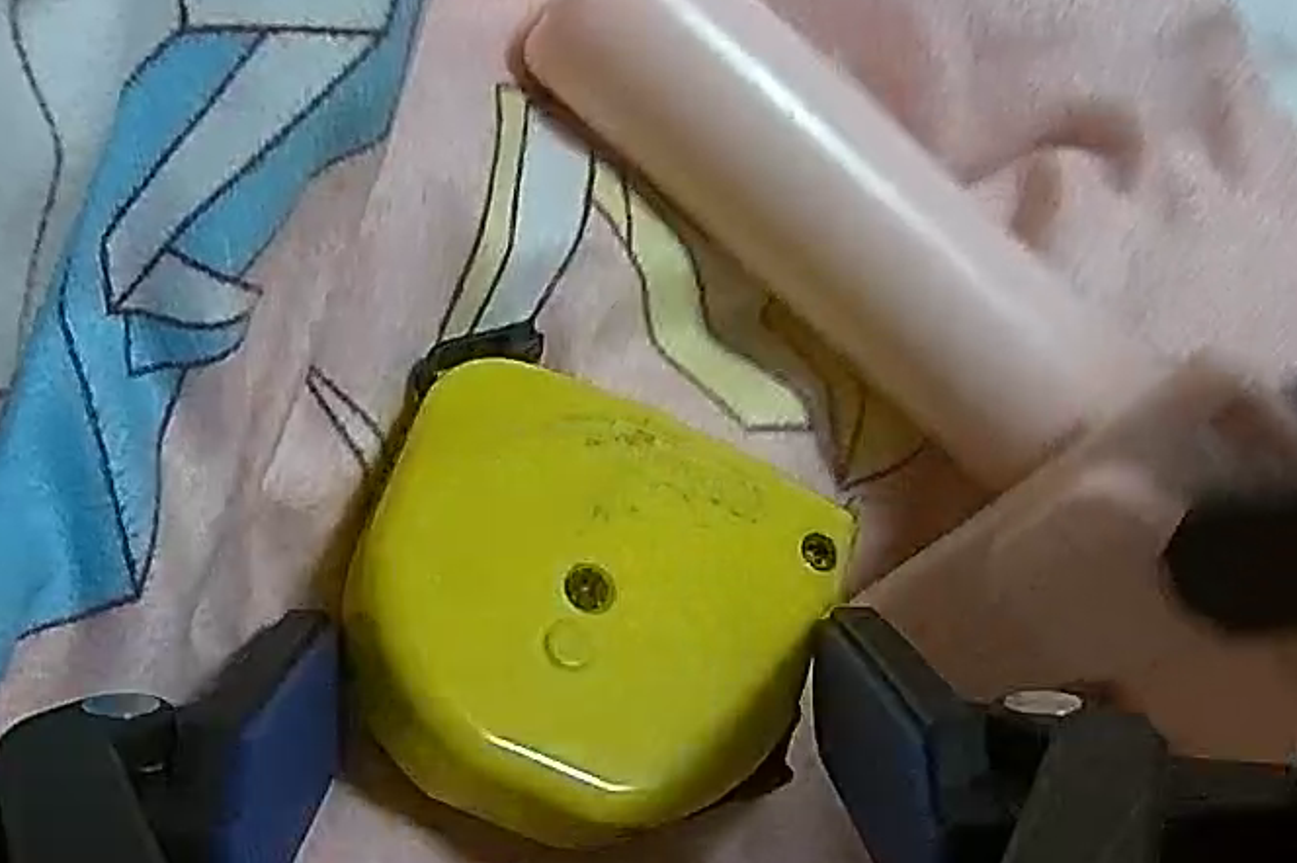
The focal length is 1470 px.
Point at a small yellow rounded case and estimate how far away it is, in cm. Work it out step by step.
Location: (588, 594)
Edge pixels: (500, 824), (663, 414)
Apparent size = sqrt((663 - 500)**2 + (824 - 414)**2) = 441 px
Actual size ~ 4.6 cm
Depth = focal length * actual size / apparent size = 1470 * 4.6 / 441 = 15.3 cm
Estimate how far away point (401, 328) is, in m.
0.174
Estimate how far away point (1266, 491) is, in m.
0.168
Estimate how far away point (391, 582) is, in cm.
14.1
